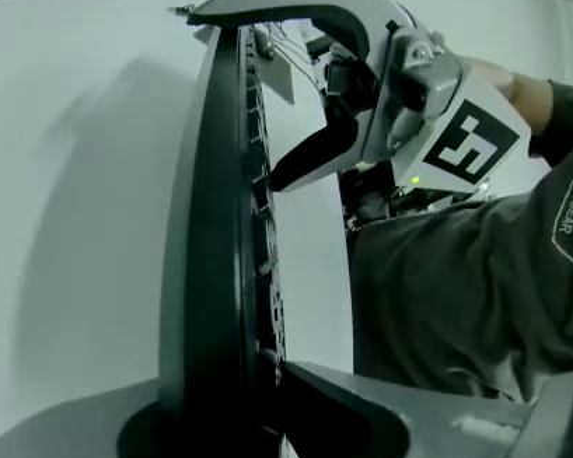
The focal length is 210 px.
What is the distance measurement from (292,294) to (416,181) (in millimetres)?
140

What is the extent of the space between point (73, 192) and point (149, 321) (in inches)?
3.68

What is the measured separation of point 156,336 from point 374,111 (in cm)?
19.3

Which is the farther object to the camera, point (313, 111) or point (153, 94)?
point (313, 111)

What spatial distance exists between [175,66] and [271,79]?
204 mm

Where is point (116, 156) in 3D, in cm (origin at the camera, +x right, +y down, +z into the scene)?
(-11.8, -5.6, 12.1)

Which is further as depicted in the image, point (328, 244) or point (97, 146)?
point (328, 244)

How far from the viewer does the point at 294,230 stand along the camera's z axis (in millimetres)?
230

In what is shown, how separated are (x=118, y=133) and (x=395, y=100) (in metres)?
0.19

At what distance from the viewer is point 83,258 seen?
0.283ft

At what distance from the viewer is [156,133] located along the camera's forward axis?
0.15m

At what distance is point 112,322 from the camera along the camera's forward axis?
0.280 ft

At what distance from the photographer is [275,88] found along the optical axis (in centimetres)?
34.6

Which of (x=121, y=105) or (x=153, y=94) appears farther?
(x=153, y=94)

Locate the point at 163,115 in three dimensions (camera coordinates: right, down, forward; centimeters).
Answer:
(-10.7, -10.5, 16.2)

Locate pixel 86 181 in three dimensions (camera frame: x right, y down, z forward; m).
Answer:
(-0.125, -0.035, 0.100)

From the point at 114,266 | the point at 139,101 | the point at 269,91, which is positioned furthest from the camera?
the point at 269,91

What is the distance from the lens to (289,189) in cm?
18.8

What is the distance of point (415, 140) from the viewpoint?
4.96 inches

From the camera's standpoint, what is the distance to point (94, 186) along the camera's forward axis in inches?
4.07

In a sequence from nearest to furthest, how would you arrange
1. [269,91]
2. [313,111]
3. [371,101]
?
1. [371,101]
2. [269,91]
3. [313,111]

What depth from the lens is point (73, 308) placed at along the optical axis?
7.3cm

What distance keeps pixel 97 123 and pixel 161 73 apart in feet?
0.35
